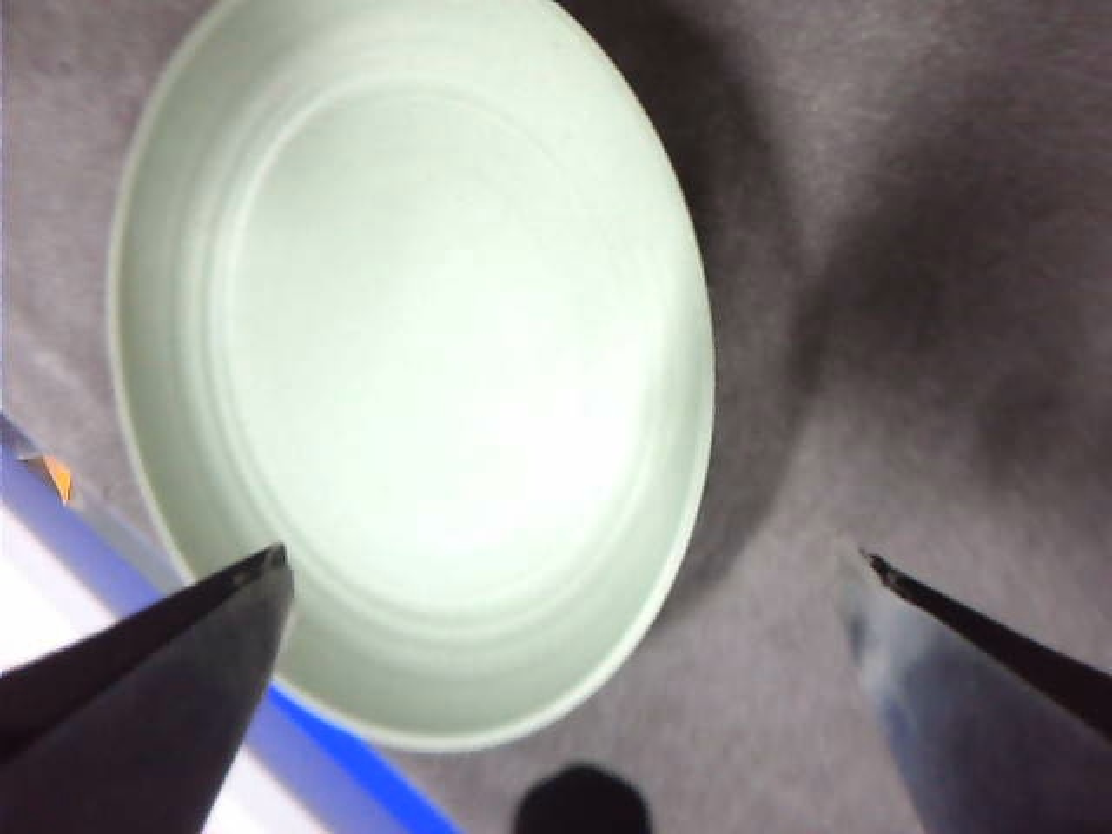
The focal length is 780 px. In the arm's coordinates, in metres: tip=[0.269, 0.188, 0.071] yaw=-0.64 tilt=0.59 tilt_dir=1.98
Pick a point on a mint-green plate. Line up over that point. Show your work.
Mint-green plate: at (414, 357)
Spot straight below the gripper: (664, 519)
Error right in the image: about -0.077 m
Error up in the image: about 0.033 m
Image right, in the arm's axes = (cos(yaw), sin(yaw)) = (cos(-0.64), sin(-0.64)) = (0.802, -0.597)
Image up, in the arm's axes = (-sin(yaw), cos(yaw)) = (0.597, 0.802)
Move = error right * image right + error up * image up = -0.077 * (0.802, -0.597) + 0.033 * (0.597, 0.802) = (-0.042, 0.072) m
Target = tip + move = (0.269, 0.188) + (-0.042, 0.072) = (0.227, 0.260) m
Length of the move = sqrt((-0.042)^2 + 0.072^2) = 0.083 m
Lined up before the move (within 0.02 m)? 0.083 >= 0.02, so no
